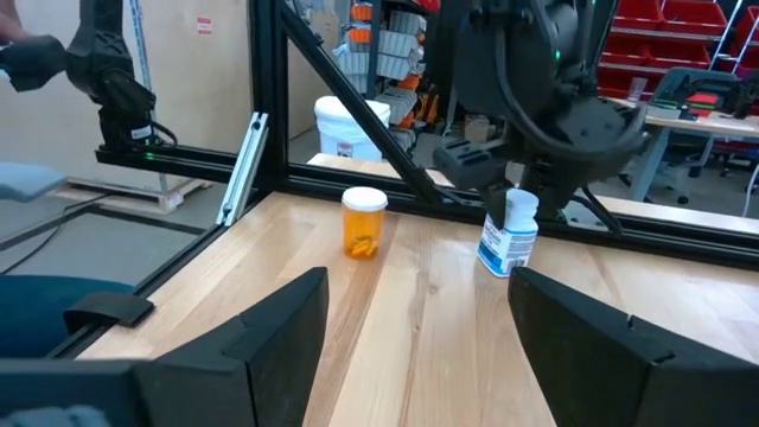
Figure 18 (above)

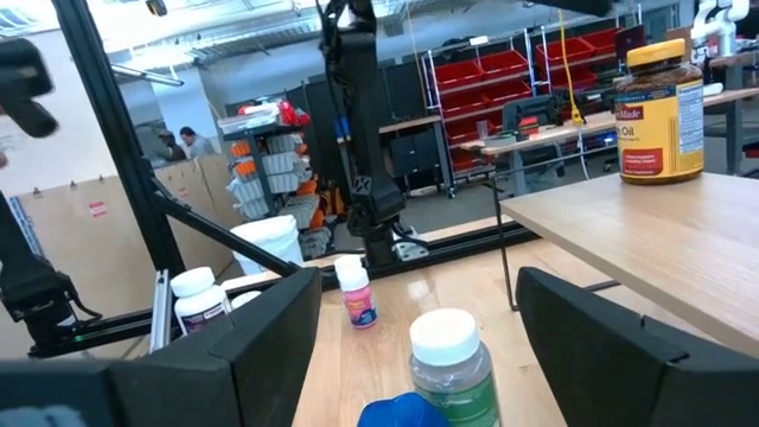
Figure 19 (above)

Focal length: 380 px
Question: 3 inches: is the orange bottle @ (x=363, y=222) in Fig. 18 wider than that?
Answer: nope

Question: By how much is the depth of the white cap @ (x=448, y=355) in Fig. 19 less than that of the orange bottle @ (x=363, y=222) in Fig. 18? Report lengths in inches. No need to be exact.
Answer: 5 inches

